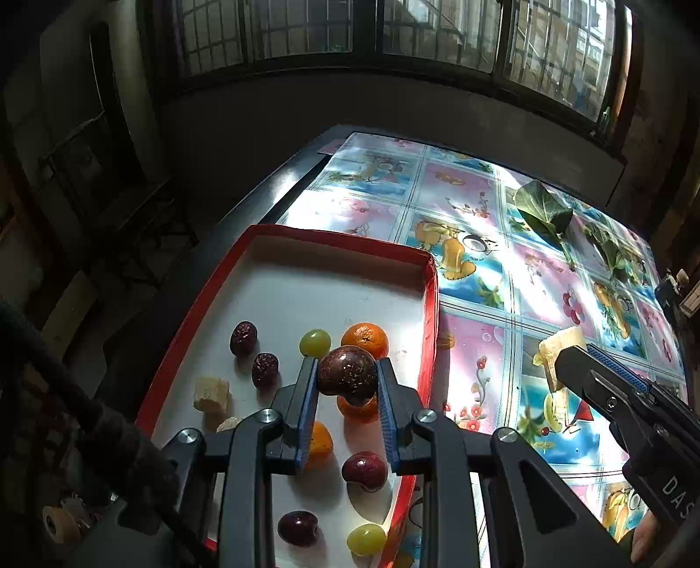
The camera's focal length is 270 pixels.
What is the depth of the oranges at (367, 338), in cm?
20.4
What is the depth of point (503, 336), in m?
0.229
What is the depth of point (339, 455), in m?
0.169
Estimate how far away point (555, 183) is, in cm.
43.0
